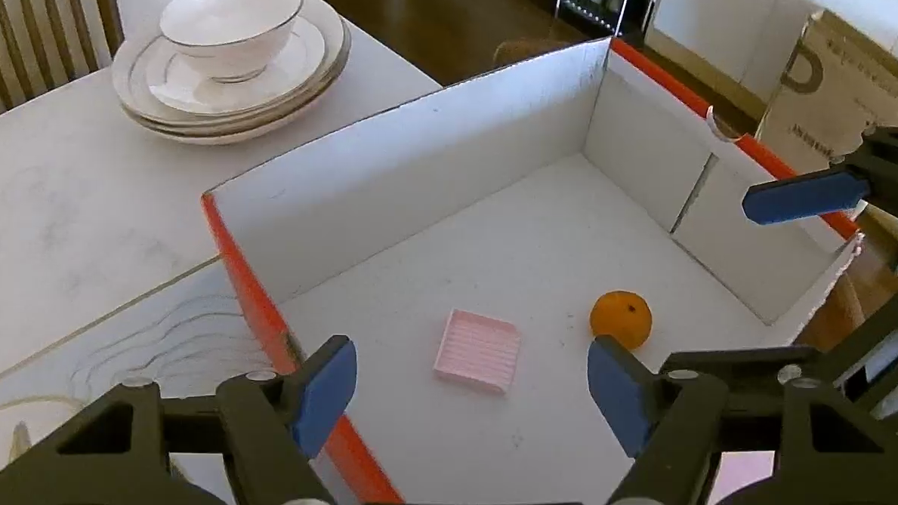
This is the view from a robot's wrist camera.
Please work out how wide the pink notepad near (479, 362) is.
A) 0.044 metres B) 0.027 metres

A) 0.044 metres

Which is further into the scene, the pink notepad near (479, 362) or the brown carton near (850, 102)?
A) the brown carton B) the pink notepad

A) the brown carton

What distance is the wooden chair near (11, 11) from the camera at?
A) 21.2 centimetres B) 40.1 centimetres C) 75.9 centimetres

C) 75.9 centimetres

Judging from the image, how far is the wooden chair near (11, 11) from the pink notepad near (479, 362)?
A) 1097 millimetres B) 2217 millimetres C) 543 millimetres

A) 1097 millimetres

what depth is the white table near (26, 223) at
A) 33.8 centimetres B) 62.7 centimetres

A) 33.8 centimetres

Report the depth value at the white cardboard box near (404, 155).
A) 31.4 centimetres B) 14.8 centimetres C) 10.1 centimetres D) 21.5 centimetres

A) 31.4 centimetres

